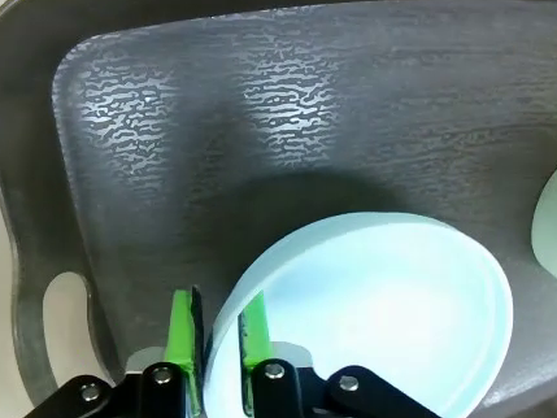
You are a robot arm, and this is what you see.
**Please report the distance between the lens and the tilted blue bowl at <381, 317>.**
Depth: 18.4 cm.

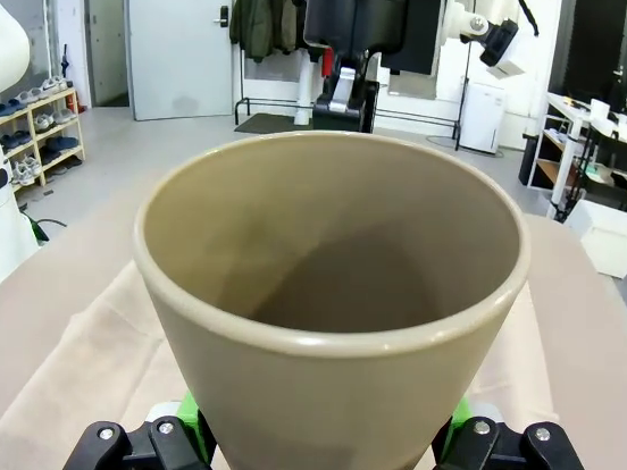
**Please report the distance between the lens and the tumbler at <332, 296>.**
Depth: 14.3 cm.

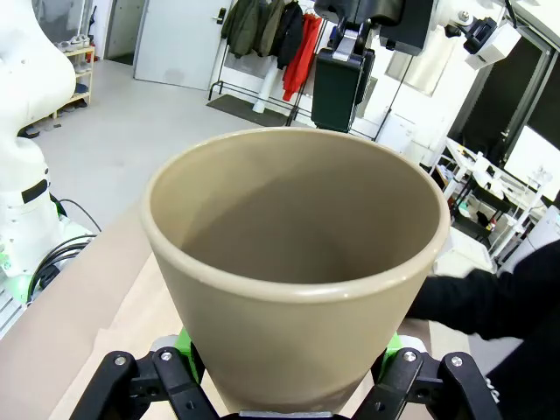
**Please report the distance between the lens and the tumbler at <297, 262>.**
Depth: 14.6 cm.

